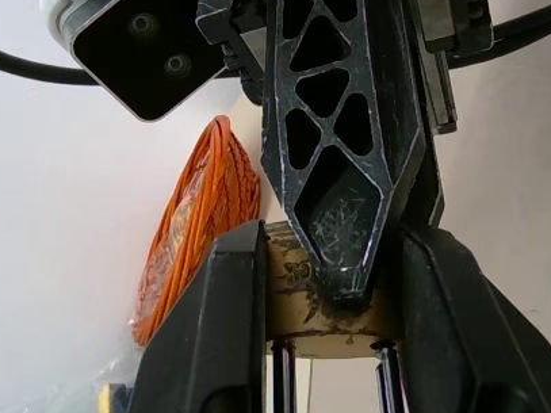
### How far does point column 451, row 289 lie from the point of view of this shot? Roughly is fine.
7 cm

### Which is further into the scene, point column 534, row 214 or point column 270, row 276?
point column 534, row 214

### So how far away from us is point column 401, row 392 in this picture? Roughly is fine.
9 cm

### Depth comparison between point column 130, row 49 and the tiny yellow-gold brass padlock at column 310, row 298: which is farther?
point column 130, row 49

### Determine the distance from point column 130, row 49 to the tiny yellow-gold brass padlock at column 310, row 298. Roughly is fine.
11 cm

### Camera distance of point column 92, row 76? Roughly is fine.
16 cm

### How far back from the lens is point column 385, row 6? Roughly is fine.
10 cm

